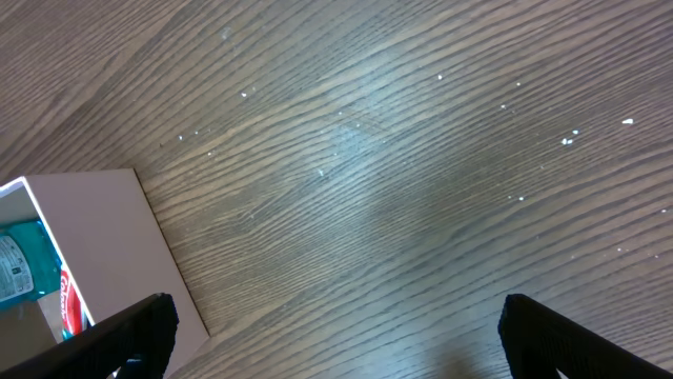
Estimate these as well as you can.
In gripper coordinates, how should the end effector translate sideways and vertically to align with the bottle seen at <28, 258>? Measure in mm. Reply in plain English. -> The alignment correction needed for the bottle seen at <28, 258> in the gripper's frame is 295 millimeters left and 126 millimeters down.
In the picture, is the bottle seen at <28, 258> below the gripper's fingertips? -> No.
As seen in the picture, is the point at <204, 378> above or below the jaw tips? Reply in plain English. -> The point at <204, 378> appears below the jaw tips in the picture.
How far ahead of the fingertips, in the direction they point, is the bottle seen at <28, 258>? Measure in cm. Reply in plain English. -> Projected onto the approach axis, the distance from the fingertips to the bottle seen at <28, 258> comes to 19.4 centimeters.
